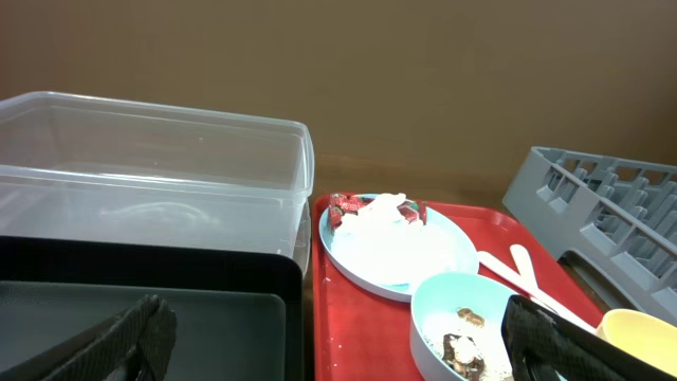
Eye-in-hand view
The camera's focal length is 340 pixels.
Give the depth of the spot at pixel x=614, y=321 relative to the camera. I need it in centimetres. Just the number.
24.1
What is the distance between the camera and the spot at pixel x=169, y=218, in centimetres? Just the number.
28.4
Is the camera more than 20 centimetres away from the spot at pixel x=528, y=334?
No
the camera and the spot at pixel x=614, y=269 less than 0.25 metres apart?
No
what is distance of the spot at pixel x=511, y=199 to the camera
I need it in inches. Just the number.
21.8
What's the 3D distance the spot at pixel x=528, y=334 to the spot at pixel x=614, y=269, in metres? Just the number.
0.387
